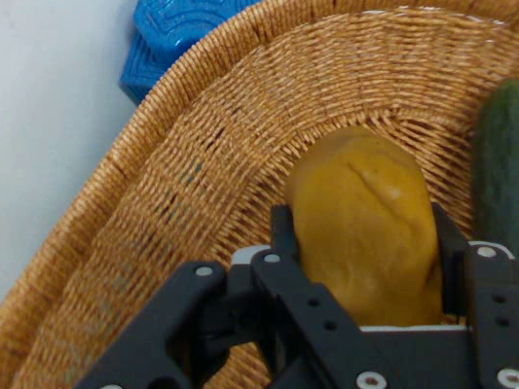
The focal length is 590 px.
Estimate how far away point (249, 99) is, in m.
0.320
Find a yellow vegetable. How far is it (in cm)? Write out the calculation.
Position in the image: (355, 191)
Endpoints: (300, 246), (432, 216)
Span in pixels = sqrt((432 - 300)^2 + (246 - 216)^2) = 135 px
True span ≈ 3.8 cm
Distance = focal length * true span / span in pixels = 590 * 3.8 / 135 = 16.6 cm
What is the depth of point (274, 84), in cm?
32.0
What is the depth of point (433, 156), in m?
0.318
